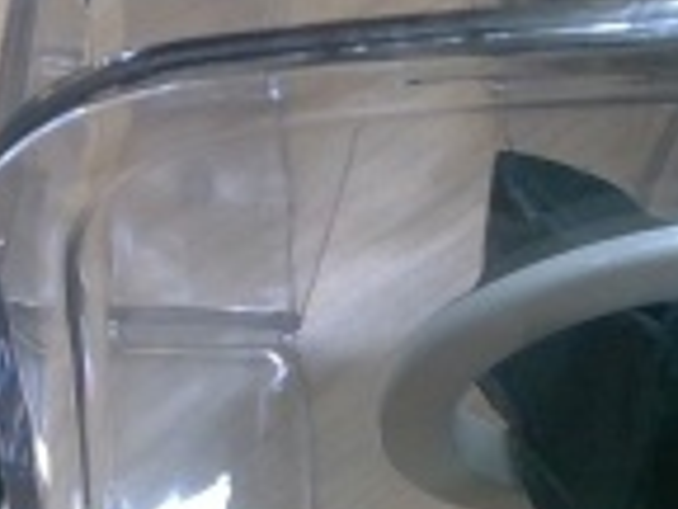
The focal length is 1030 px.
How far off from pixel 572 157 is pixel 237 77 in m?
0.03

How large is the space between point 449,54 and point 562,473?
4.1cm

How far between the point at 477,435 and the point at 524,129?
0.105 feet

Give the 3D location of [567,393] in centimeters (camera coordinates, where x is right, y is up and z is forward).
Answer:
(2.0, -1.2, 9.5)

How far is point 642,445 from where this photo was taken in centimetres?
8.7

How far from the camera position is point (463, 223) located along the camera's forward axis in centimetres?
9.0

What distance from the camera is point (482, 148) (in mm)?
85

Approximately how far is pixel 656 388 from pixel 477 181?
0.071 ft

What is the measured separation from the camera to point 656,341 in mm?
85

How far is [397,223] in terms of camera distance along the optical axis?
3.58 inches

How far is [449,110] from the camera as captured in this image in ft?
0.28

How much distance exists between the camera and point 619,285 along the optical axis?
0.283 ft

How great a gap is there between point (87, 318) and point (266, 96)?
28 mm

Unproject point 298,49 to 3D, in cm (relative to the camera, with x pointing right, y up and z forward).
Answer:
(-0.3, 1.6, 7.9)

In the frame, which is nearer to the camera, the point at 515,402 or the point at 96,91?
the point at 96,91

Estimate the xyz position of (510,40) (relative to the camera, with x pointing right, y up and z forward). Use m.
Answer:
(0.013, 0.016, 0.080)

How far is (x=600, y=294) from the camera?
0.284 feet

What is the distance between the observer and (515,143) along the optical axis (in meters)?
0.09
